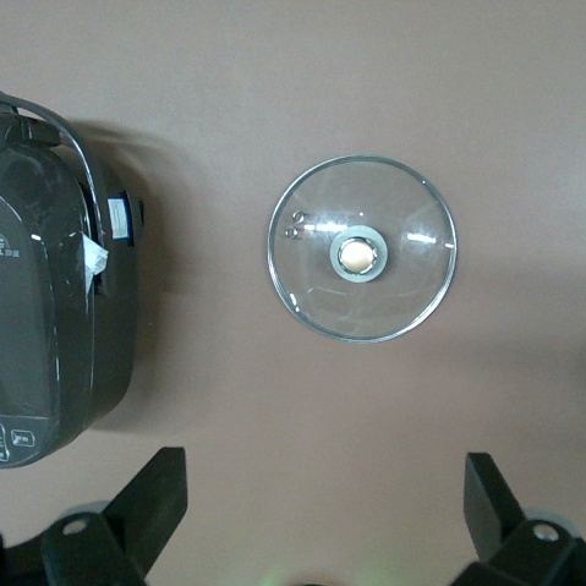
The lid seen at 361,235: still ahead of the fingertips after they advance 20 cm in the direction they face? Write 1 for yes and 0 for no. 1
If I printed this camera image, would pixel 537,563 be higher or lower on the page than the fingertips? lower
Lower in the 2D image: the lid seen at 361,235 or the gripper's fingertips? the gripper's fingertips
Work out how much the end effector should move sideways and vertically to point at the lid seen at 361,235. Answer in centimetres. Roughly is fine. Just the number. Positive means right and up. [2, 10]
